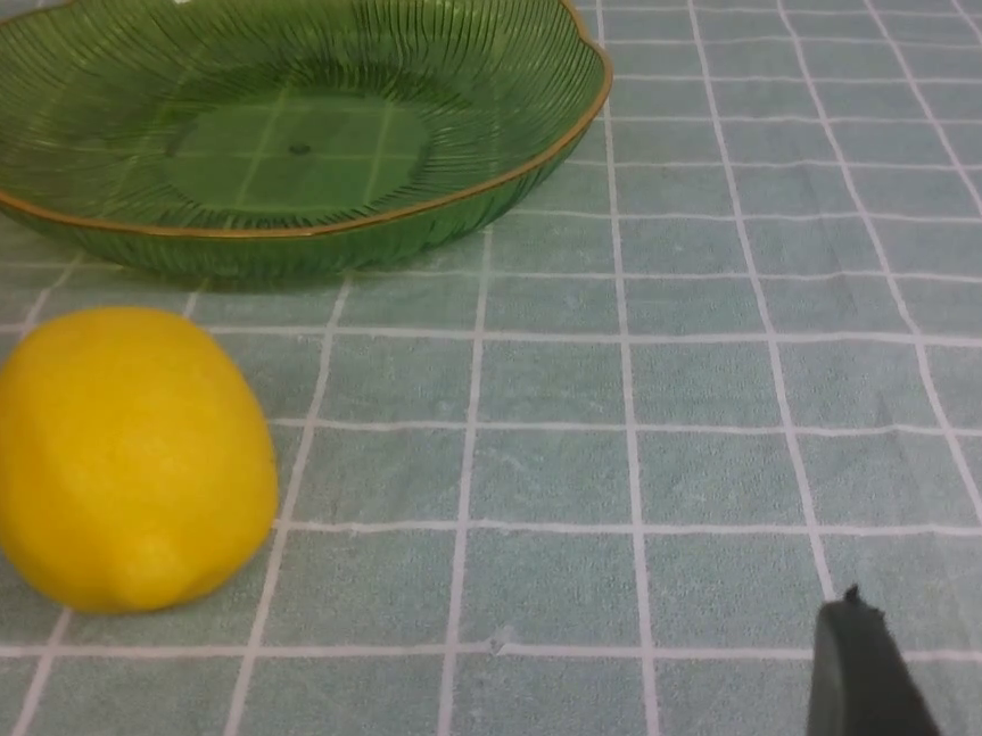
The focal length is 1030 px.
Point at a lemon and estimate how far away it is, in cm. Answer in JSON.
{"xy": [124, 445], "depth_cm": 23.2}
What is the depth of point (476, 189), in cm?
34.4
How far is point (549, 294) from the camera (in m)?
0.363
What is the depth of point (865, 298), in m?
0.364
